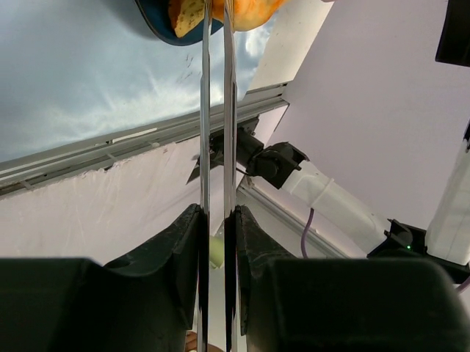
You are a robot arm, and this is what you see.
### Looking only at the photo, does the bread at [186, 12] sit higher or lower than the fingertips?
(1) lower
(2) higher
(2)

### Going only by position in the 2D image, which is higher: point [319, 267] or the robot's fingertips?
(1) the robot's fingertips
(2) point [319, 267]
(1)

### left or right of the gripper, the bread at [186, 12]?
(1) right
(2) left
(2)

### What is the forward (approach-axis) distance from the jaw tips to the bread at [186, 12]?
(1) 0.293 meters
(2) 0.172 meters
(2)

